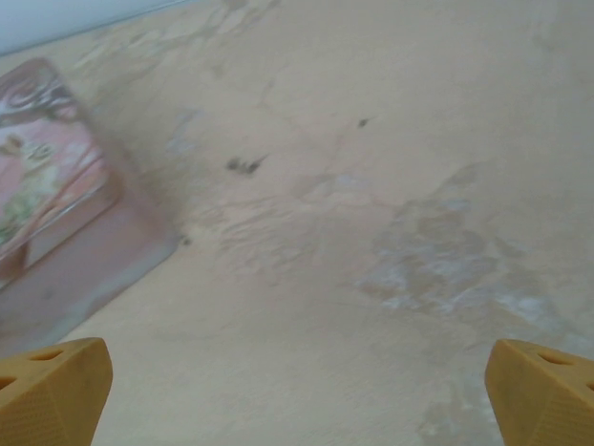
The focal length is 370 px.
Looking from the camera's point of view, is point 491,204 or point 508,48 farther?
point 508,48

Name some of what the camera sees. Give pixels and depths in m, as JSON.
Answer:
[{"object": "tin box", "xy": [39, 176], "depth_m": 0.217}]

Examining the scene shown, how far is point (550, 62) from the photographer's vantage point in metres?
0.28

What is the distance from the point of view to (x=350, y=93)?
1.017ft

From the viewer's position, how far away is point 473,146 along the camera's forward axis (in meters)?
0.26

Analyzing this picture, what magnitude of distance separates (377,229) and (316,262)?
0.149ft

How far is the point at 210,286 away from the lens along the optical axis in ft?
0.83

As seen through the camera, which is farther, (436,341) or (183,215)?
(183,215)

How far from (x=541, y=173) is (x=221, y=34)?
332mm

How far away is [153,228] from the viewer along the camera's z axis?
0.823ft

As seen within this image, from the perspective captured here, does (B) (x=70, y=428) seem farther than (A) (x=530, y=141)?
No

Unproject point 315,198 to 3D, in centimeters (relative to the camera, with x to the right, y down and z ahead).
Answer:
(1.3, -1.8, 26.8)

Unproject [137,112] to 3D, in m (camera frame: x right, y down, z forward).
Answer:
(-0.157, -0.109, 0.364)

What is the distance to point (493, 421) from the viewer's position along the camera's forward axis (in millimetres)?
181

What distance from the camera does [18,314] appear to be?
0.22 m

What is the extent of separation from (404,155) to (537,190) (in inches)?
3.42

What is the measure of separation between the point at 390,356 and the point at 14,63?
564mm

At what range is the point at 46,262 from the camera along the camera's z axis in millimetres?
208
